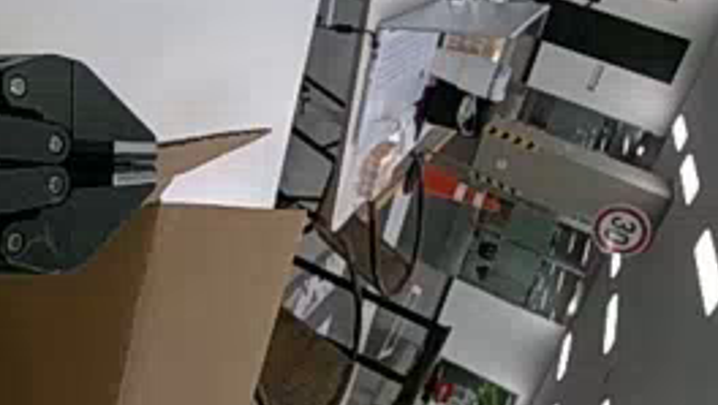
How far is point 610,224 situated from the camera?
186.06 inches

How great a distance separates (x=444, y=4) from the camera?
122.4 centimetres

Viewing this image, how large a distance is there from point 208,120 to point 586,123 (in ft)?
35.519

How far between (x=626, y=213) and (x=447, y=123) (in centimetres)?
362.9

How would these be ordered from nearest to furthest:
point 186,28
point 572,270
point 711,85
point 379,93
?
point 186,28 → point 379,93 → point 711,85 → point 572,270

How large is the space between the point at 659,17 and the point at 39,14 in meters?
10.638

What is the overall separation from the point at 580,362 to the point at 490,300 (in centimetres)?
336.7

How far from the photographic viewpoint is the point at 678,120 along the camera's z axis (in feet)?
30.265

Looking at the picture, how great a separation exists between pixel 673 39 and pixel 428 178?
21.797 ft

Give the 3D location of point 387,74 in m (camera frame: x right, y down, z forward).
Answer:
(0.056, -0.248, 1.122)

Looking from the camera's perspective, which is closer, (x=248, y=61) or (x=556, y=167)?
(x=248, y=61)

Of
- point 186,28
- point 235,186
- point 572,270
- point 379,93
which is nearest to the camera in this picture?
point 186,28

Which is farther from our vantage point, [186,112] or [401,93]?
[401,93]

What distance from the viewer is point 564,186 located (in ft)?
26.232

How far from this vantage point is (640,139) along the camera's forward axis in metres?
9.993

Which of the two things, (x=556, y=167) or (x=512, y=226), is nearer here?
(x=556, y=167)

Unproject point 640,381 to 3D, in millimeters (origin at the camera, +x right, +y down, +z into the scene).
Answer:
(2808, 1788, 5808)

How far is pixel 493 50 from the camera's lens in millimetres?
1391

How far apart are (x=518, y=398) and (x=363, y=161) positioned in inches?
446.67

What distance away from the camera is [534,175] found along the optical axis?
8.150 meters

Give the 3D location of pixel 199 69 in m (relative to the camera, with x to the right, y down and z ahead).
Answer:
(-0.117, -0.099, 0.435)

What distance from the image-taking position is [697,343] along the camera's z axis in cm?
470.0

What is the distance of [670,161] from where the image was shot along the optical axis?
28.212 ft
